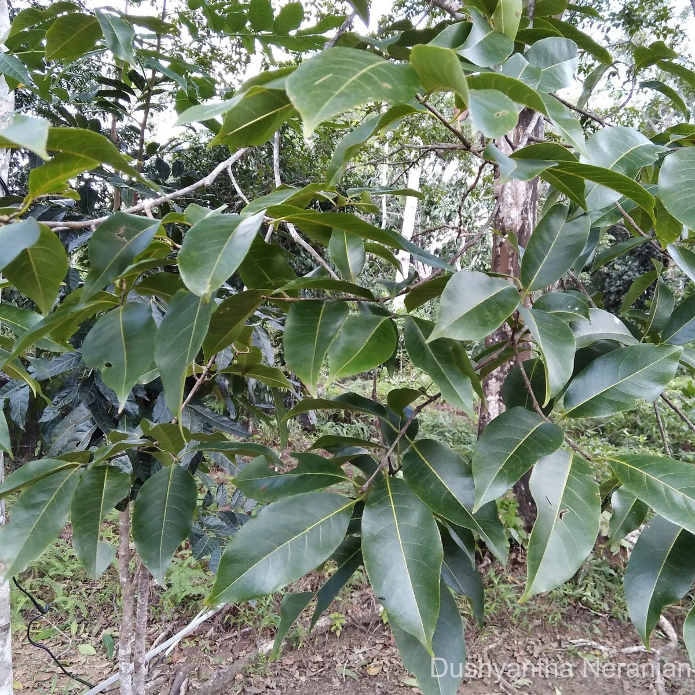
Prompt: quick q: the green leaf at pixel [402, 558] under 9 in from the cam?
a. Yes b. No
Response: b

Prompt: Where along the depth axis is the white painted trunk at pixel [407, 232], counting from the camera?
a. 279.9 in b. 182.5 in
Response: b

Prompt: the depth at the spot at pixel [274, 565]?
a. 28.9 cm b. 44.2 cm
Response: b

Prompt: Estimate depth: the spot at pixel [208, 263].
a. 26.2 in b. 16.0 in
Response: b

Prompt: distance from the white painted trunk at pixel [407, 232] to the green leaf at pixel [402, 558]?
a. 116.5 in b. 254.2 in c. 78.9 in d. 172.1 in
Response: d

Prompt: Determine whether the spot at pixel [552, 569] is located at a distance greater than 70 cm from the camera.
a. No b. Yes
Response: a

